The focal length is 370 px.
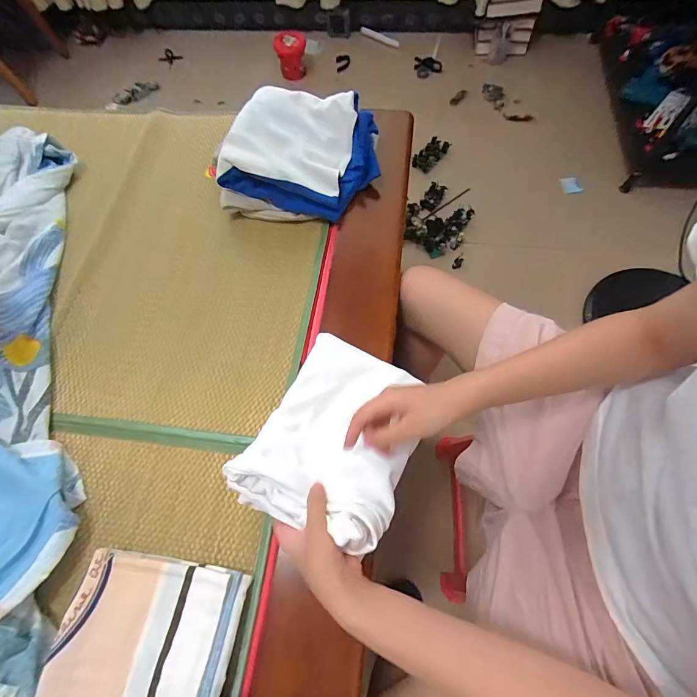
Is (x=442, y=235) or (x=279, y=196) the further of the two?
(x=442, y=235)

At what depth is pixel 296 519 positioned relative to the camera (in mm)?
388

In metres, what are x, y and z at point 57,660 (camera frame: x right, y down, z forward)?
(-0.323, 0.345, 0.411)

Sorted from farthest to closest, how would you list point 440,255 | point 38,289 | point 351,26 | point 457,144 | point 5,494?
point 351,26 → point 457,144 → point 440,255 → point 38,289 → point 5,494

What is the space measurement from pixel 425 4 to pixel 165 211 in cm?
148.9

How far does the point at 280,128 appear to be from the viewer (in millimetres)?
658

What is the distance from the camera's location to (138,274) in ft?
2.286

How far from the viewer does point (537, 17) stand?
57.14 inches

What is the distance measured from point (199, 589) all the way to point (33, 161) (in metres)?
0.870

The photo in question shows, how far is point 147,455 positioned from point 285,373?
237 mm

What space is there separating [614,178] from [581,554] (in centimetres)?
133.2

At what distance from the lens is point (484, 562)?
46.4 centimetres

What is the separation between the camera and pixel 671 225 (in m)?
1.165

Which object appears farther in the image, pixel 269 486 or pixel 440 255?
pixel 440 255

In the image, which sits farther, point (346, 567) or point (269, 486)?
point (269, 486)

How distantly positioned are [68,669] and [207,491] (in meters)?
0.221

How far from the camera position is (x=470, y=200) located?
1.246 metres

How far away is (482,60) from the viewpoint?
1.543 meters

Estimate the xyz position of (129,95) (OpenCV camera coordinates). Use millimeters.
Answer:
(-889, -1026, 1502)

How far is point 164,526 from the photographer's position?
51.6 cm

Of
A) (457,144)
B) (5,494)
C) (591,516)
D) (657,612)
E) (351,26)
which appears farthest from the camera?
(351,26)

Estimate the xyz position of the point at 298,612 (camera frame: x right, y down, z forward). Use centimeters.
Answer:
(-6.2, 32.4, 45.4)

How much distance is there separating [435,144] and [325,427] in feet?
4.143
